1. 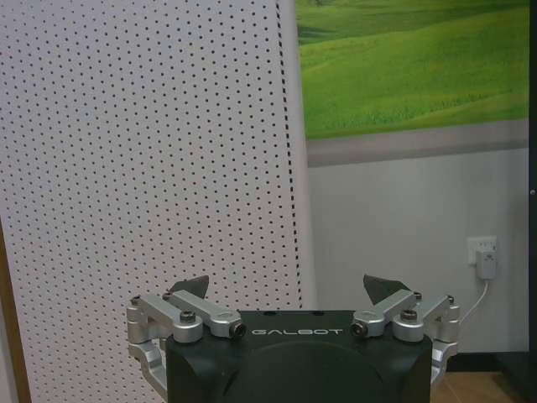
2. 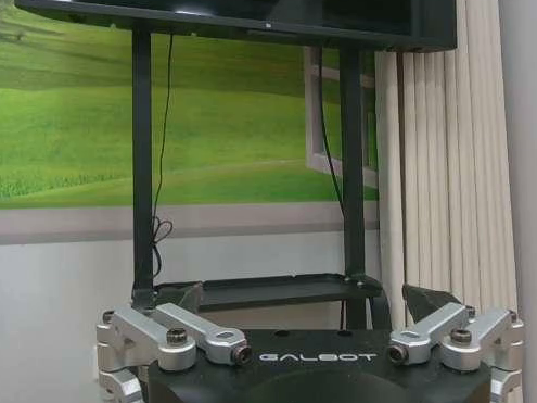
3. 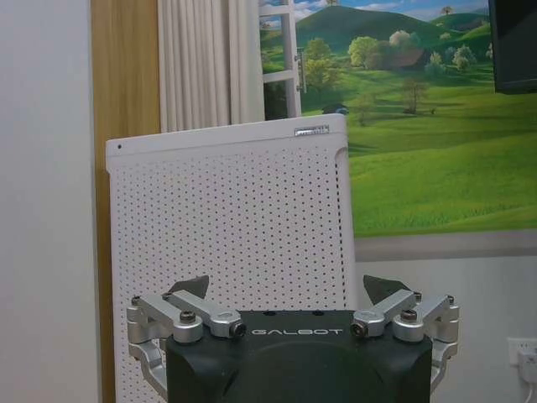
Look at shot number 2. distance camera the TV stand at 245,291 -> Approximately 91.4 cm
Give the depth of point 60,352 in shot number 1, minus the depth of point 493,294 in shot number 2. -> -52.5 cm
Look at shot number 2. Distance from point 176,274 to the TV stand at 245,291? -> Approximately 25.8 cm
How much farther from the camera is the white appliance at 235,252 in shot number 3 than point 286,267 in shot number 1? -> 16.6 cm
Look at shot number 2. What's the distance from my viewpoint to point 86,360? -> Approximately 104.3 cm
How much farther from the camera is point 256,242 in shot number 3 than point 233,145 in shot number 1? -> 16.8 cm
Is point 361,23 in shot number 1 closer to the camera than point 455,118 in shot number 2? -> Yes
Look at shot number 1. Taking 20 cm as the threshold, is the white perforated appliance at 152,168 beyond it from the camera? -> Yes
